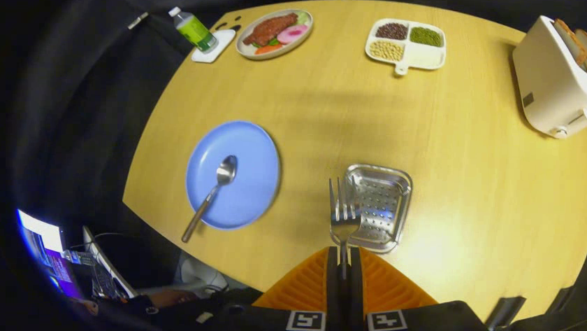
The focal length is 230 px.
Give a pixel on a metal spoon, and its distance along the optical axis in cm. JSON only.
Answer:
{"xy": [212, 194], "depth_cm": 40.7}

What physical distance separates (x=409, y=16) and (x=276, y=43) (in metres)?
0.33

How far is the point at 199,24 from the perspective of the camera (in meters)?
0.48

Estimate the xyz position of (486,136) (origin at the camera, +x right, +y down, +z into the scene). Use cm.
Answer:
(29.4, -5.3, 26.1)

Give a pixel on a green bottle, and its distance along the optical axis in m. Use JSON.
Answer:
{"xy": [194, 29], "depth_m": 0.485}

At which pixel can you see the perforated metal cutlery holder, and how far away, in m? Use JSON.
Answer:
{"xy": [383, 201], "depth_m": 0.296}

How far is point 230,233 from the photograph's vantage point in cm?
39.1

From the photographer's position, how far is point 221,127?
1.405 feet

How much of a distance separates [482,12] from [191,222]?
2.993ft

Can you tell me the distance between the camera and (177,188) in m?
0.47

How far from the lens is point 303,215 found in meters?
0.35

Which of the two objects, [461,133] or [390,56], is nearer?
[461,133]

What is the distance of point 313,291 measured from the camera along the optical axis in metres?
0.09

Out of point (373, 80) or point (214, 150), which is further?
point (214, 150)

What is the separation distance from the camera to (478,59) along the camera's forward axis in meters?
0.29

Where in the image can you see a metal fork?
(343, 218)

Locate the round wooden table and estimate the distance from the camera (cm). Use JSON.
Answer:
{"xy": [453, 131], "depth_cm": 28.6}

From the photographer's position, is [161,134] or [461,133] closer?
[461,133]

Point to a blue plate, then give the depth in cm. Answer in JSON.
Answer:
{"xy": [250, 187], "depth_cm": 38.9}

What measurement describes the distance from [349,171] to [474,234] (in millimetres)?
217

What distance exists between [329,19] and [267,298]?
629 millimetres

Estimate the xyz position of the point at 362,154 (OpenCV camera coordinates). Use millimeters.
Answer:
(103, -19, 335)

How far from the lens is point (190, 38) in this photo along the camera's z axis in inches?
20.20
